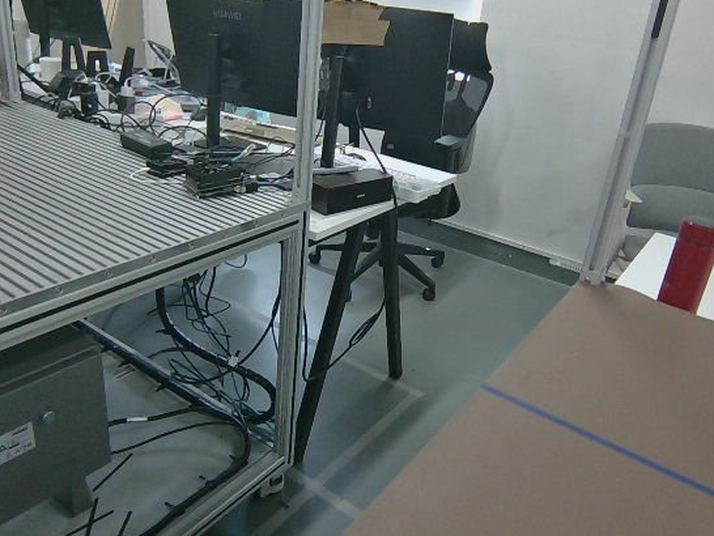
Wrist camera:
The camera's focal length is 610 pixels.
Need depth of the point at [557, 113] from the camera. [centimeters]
Around 267.2 cm
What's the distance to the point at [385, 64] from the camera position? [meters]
Around 1.590 m
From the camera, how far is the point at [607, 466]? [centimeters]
Around 60.9 cm
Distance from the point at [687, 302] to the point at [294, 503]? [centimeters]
Around 108.9 cm
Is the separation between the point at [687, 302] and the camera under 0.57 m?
No
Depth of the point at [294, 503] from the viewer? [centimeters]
Around 159.5 cm
